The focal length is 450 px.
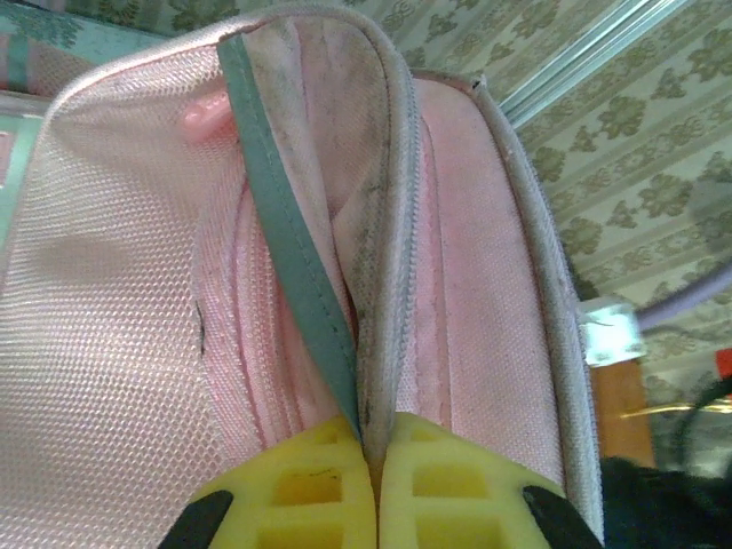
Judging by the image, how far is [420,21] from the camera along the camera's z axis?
1.781ft

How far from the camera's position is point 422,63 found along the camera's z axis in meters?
0.619

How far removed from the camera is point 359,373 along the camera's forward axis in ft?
0.271

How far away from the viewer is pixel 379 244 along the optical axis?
90mm

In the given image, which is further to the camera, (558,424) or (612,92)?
(612,92)

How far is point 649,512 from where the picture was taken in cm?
17.0

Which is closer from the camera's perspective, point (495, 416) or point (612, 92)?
point (495, 416)

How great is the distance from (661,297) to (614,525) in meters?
0.617

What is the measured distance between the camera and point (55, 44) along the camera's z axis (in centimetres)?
34.3

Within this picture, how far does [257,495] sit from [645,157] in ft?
2.547

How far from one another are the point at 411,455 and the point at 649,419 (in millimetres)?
725

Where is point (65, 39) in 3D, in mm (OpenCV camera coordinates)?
(-241, -187, 349)

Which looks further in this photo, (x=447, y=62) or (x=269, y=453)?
(x=447, y=62)

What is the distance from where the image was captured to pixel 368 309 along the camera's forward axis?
0.086m

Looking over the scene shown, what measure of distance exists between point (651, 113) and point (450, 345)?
72.6cm

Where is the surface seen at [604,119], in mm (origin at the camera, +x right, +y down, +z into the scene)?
(377, -250, 710)

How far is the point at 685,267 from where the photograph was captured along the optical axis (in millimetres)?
643
